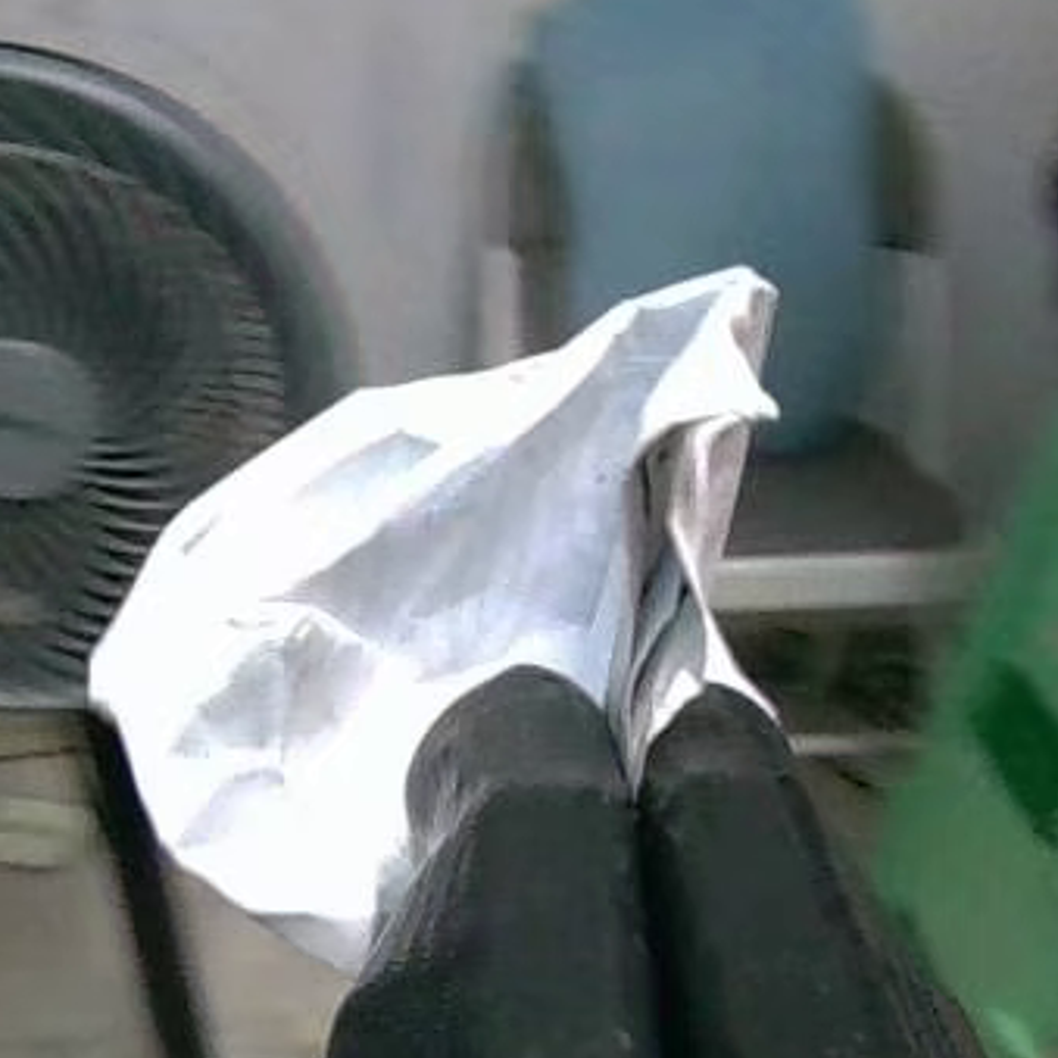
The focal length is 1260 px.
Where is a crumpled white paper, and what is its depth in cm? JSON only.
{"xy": [450, 575], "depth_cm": 11.9}
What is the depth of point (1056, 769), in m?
0.871
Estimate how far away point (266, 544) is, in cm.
12.3
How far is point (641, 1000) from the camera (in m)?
0.061
